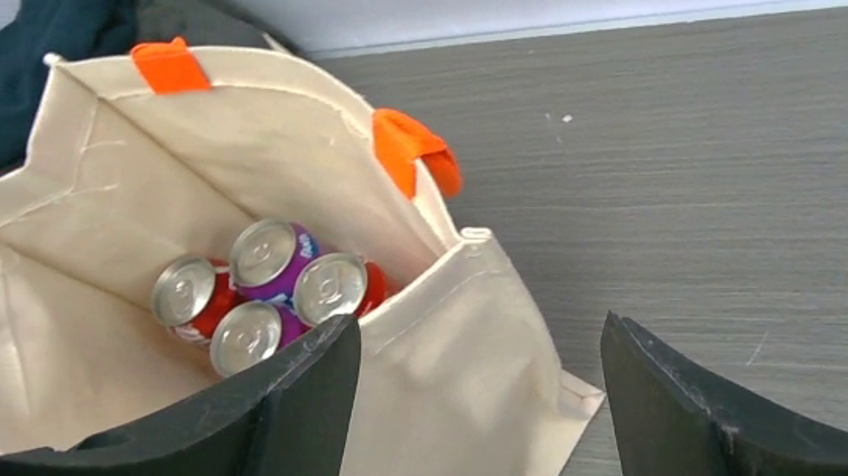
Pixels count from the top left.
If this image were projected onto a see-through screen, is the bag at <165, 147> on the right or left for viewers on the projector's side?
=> Left.
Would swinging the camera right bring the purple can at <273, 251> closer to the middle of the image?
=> No.
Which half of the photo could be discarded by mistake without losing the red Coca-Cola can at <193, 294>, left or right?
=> Right.
